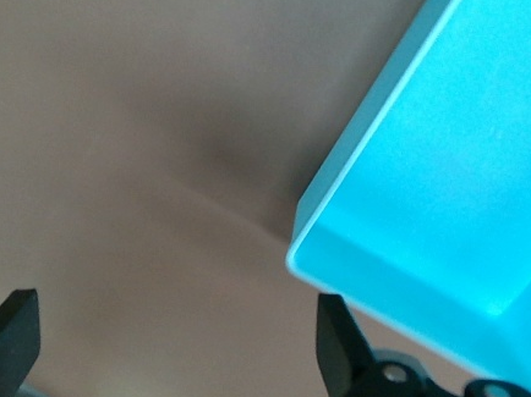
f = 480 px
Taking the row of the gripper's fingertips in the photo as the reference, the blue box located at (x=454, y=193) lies above it.
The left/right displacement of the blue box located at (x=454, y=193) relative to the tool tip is 0.23 m right.
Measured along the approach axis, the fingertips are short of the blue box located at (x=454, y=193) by 0.26 m.
